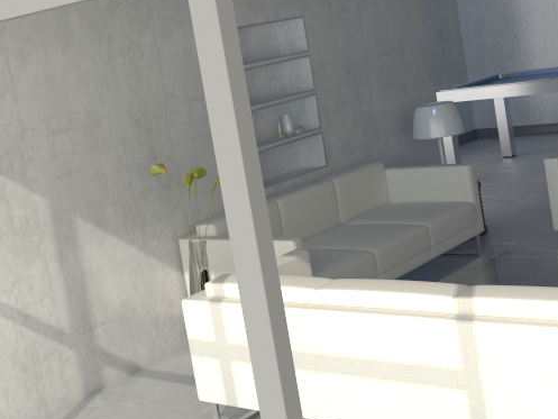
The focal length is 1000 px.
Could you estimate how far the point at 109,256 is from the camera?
5.08 m

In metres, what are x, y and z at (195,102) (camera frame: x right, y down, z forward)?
(-0.47, -0.60, 5.59)

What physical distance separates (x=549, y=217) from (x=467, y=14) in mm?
4613

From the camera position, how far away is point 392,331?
3.52m

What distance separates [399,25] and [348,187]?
62.4 inches

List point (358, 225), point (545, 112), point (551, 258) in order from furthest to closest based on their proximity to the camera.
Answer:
point (545, 112) → point (358, 225) → point (551, 258)

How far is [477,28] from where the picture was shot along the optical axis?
36.8 ft

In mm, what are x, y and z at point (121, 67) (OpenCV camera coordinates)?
(-824, -742, 5152)

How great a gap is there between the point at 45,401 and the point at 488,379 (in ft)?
7.59

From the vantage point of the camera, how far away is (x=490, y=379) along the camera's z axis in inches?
131

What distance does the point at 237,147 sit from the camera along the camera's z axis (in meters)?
1.37

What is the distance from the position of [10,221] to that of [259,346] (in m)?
3.39

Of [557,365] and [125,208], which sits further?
[125,208]

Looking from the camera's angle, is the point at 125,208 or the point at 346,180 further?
the point at 346,180

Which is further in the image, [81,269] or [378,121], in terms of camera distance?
[378,121]

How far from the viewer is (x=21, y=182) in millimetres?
4650

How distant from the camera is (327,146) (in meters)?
6.55

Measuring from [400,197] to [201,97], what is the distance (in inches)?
66.2

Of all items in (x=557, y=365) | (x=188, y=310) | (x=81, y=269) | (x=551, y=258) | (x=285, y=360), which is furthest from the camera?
(x=551, y=258)

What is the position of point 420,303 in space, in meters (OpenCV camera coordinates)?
(0.48, 0.32, 3.50)

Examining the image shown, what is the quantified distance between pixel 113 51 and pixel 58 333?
147 centimetres

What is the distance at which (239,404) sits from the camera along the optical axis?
407 cm

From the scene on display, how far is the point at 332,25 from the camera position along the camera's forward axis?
6.63 m
